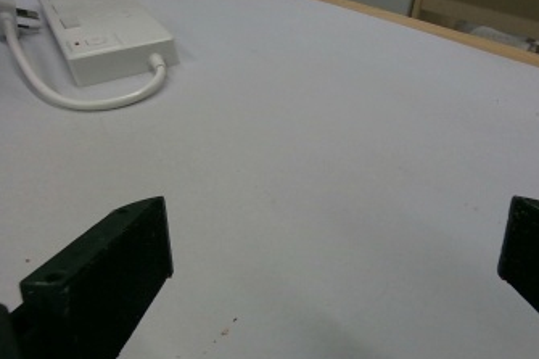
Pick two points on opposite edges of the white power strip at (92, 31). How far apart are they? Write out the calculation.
True size ≈ 8.3 cm
Opposite edges: (57, 40), (153, 18)
Size in pixels = √((153 − 57)² + (40 − 18)²) = 98 px
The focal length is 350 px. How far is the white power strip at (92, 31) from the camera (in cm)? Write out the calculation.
Distance = focal length × true size ÷ size in pixels = 350 × 8.3 ÷ 98 = 29.6 cm
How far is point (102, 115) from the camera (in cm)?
25.7
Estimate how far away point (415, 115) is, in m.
0.271
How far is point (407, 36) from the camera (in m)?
0.388
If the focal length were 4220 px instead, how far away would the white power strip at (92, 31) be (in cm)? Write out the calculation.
Distance = focal length × true size ÷ size in pixels = 4220 × 8.3 ÷ 98 = 357.4 cm
